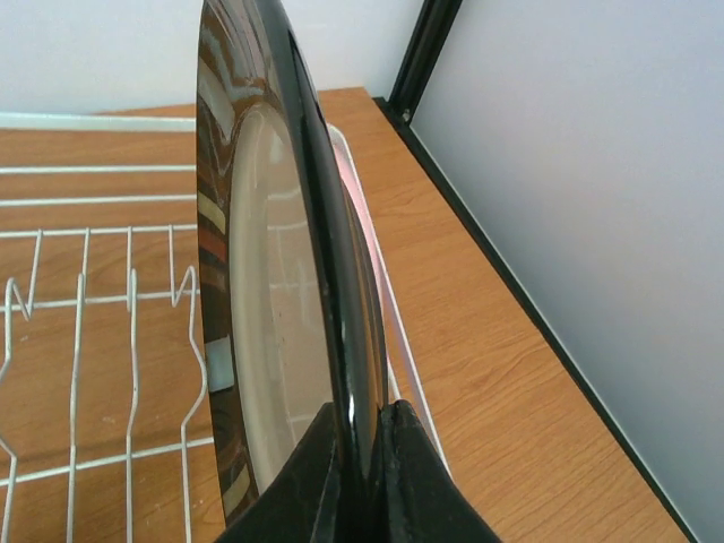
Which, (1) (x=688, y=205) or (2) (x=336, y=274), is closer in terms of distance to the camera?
(2) (x=336, y=274)

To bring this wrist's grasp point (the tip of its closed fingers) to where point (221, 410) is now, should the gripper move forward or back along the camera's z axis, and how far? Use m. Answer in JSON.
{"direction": "forward", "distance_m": 0.127}

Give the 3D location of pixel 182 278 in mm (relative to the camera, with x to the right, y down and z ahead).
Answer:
(-145, 8, 358)

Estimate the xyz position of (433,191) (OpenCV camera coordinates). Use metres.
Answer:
(0.080, -0.086, 0.492)

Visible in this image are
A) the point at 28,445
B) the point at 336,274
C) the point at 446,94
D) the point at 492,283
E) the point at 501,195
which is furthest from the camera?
the point at 446,94

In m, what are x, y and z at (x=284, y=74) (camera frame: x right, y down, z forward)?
(-0.013, -0.033, 0.075)

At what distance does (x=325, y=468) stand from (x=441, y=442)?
0.297 metres

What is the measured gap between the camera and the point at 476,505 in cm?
31.8

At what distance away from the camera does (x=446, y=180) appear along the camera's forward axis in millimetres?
578

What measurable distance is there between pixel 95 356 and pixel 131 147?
0.702ft

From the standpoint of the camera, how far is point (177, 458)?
0.943ft

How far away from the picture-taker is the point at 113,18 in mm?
376

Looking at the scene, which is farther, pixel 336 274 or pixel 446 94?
pixel 446 94

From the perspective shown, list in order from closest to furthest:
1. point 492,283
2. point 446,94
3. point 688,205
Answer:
point 688,205 < point 492,283 < point 446,94

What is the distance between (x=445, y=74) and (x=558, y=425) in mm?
414

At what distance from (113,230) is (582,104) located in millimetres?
423

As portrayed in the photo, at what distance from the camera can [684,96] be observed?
1.068 feet

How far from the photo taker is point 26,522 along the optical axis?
0.252m

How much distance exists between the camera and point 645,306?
1.276 ft

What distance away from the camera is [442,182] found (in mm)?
573

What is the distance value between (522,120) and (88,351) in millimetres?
445

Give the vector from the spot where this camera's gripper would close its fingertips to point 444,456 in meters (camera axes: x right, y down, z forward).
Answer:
(0.061, 0.108, 0.236)

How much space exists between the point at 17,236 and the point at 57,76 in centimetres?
15.7

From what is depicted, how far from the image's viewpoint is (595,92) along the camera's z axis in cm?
38.4

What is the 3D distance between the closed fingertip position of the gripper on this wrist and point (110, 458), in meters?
0.257

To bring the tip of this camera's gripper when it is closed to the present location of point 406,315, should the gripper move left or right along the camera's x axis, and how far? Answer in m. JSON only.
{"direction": "right", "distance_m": 0.038}

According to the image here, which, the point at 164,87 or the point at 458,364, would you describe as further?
the point at 164,87
